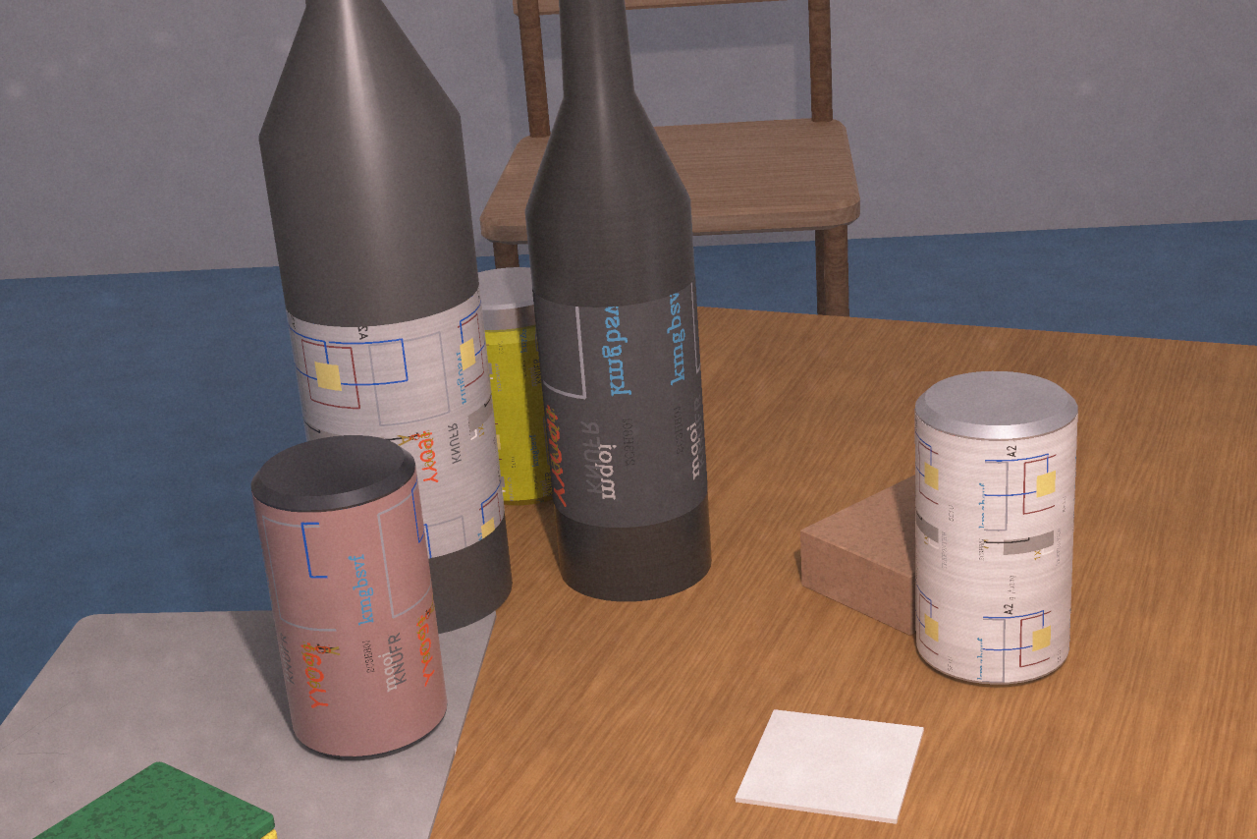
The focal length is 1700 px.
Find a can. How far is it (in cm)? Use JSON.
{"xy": [351, 595], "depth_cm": 67.1}
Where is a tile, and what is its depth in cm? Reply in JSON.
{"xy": [832, 766], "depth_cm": 67.8}
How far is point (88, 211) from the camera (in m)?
3.37
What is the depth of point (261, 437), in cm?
259.3
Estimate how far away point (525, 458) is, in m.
0.91
